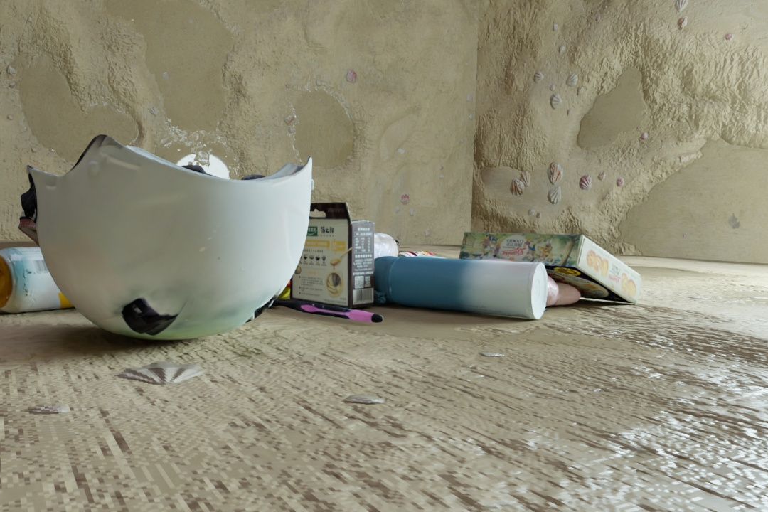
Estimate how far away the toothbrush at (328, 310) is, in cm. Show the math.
Edge pixels: (273, 302), (383, 318)
Actual size across the line of sight ≈ 12.3 cm
Apparent size = √((383 − 273)² + (318 − 302)²) = 111 px
Focal length ≈ 650 px
Depth = focal length × actual size ÷ apparent size = 650 × 12.3 ÷ 111 = 72.0 cm
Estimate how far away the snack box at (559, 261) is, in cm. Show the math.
Edge pixels: (465, 232), (641, 288)
Actual size across the line of sight ≈ 25.7 cm
Apparent size = √((641 − 465)² + (288 − 232)²) = 185 px
Depth = focal length × actual size ÷ apparent size = 650 × 25.7 ÷ 185 = 90.3 cm
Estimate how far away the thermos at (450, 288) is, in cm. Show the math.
Edge pixels: (374, 280), (547, 292)
Actual size across the line of sight ≈ 20.8 cm
Apparent size = √((547 − 374)² + (292 − 280)²) = 173 px
Depth = focal length × actual size ÷ apparent size = 650 × 20.8 ÷ 173 = 78.2 cm
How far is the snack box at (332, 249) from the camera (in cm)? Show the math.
Edge pixels: (332, 202), (332, 305)
Actual size across the line of sight ≈ 12.8 cm
Apparent size = 305 − 202 = 103 px
Depth = focal length × actual size ÷ apparent size = 650 × 12.8 ÷ 103 = 80.8 cm
